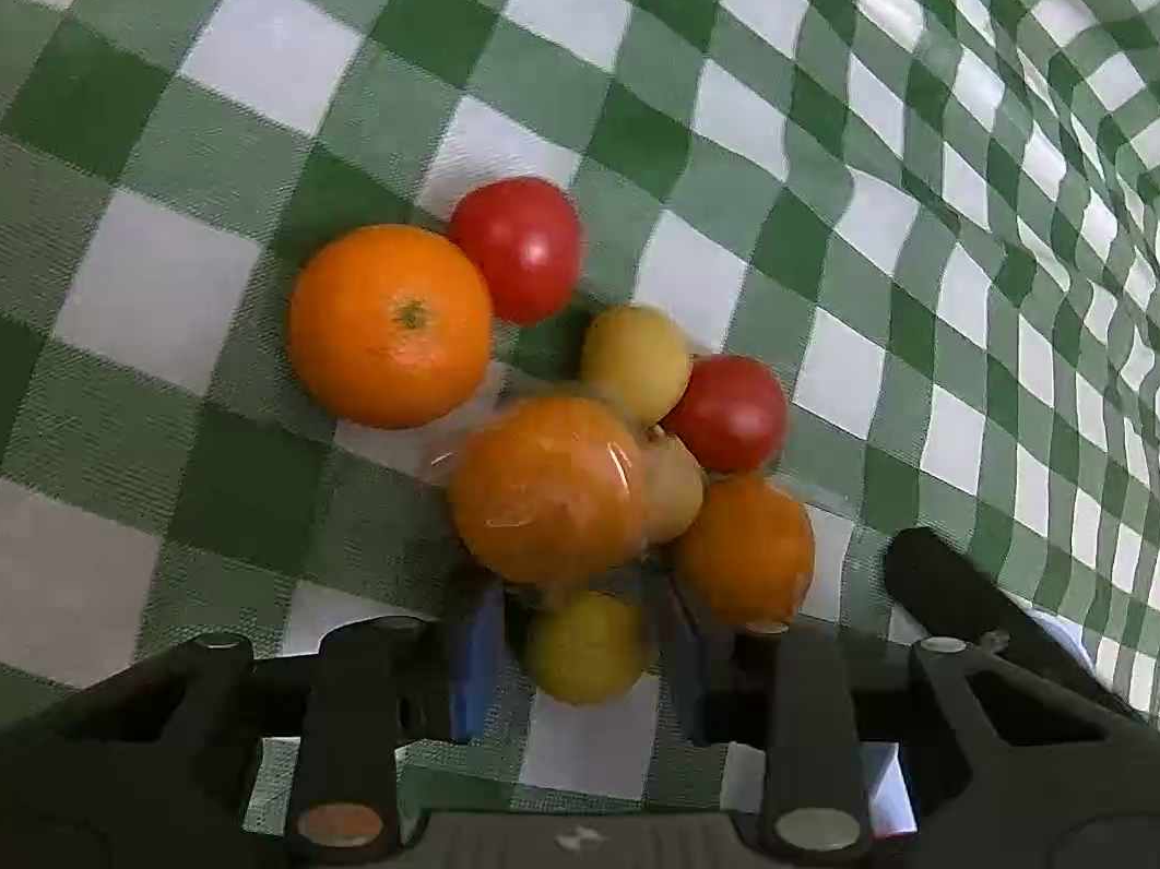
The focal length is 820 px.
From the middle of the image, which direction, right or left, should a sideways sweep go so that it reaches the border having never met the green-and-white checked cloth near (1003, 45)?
Left

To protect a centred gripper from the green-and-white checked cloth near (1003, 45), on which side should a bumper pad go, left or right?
Right

